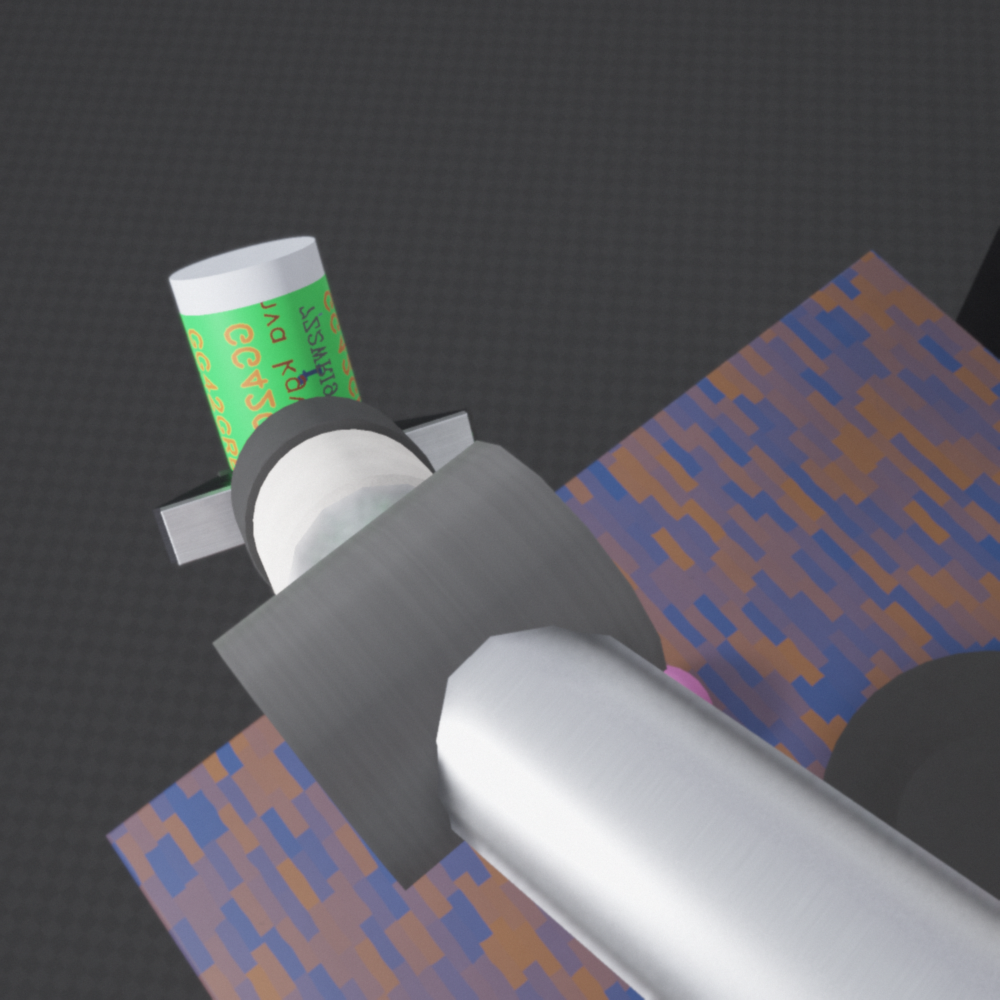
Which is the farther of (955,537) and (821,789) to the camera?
(955,537)

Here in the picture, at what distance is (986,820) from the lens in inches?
31.88

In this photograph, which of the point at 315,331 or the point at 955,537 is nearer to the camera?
the point at 315,331

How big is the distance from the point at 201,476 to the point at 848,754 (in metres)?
1.029

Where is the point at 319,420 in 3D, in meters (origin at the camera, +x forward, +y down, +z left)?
(0.493, -0.030, 0.067)

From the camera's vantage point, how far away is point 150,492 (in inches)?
64.48

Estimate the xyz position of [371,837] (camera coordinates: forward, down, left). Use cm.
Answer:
(32.8, 8.4, 3.2)

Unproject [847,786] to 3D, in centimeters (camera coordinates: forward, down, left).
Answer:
(81.2, 17.6, -21.4)

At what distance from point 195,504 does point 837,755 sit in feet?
1.526

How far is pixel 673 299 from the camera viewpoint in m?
1.700

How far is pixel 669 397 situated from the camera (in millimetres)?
1642

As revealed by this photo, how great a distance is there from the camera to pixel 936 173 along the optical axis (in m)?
1.752

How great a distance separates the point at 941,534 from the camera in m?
0.892

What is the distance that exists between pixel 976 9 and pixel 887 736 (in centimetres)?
139.9

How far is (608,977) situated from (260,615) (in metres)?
0.522

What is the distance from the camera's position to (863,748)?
2.694ft

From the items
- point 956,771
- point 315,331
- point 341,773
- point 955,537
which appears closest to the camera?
point 341,773

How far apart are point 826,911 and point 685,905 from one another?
0.099 ft

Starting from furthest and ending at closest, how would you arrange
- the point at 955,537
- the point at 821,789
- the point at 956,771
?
the point at 955,537 > the point at 956,771 > the point at 821,789

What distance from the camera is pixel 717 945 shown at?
27.9 cm

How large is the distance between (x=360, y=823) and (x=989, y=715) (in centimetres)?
61.5

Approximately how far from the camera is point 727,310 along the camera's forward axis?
168.8cm
